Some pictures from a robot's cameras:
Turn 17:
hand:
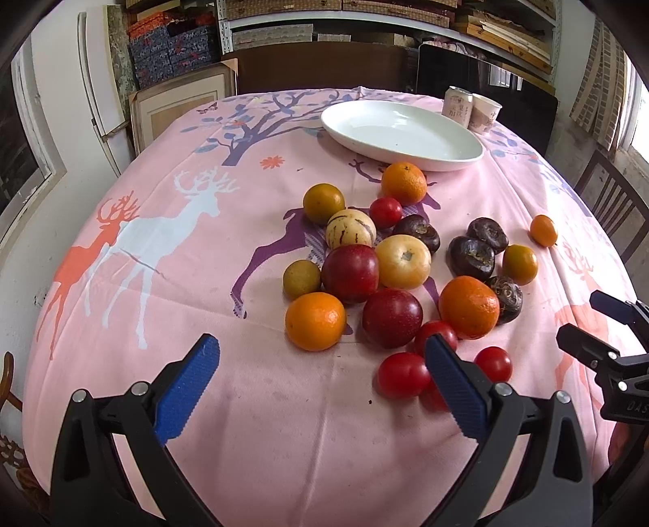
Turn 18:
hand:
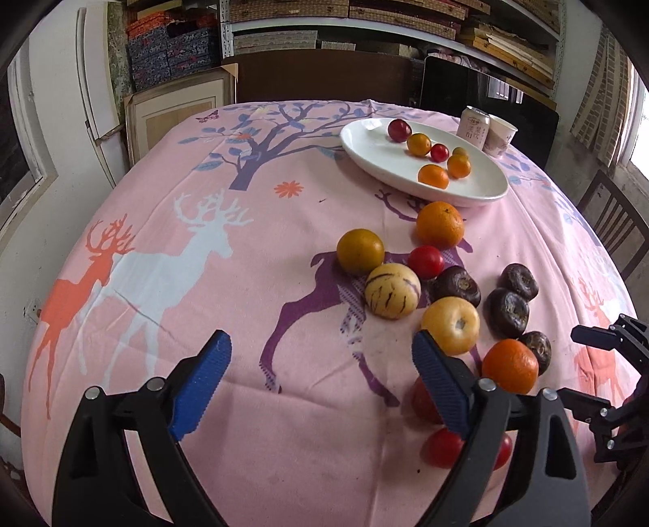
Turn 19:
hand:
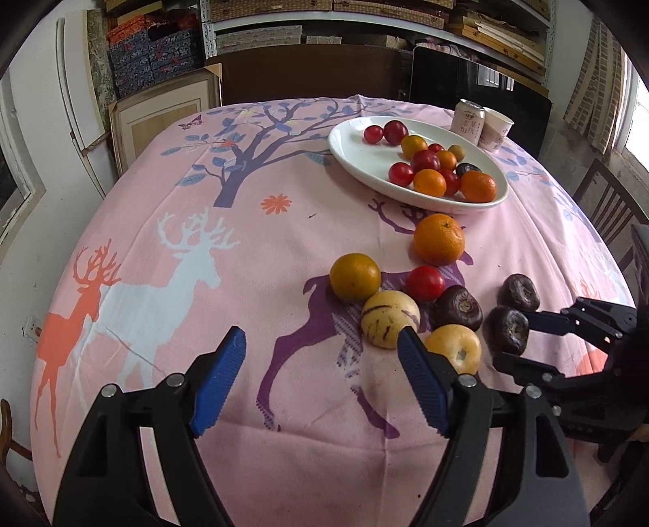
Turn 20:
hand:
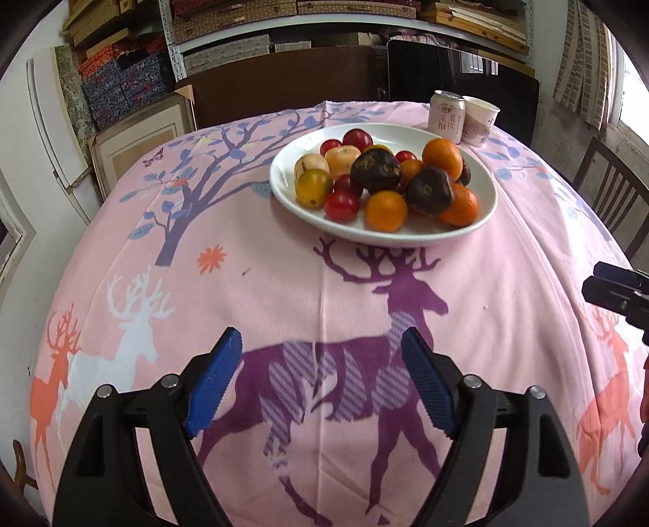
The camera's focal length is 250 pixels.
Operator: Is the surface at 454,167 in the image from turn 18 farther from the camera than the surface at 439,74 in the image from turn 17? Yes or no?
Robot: No.
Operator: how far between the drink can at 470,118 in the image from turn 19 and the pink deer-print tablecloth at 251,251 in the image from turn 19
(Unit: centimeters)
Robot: 46
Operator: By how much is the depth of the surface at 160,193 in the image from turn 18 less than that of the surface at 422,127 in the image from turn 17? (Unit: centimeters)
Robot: 12
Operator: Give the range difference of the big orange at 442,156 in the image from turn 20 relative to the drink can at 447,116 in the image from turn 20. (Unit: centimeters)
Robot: -12
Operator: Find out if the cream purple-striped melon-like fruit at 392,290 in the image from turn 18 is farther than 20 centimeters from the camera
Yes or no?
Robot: No.
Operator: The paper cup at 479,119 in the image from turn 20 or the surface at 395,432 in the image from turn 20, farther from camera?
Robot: paper cup at 479,119 in the image from turn 20
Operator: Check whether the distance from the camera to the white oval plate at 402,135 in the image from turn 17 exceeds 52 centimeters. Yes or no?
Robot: No.
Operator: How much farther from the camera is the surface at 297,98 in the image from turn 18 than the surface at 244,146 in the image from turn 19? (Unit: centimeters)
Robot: 63
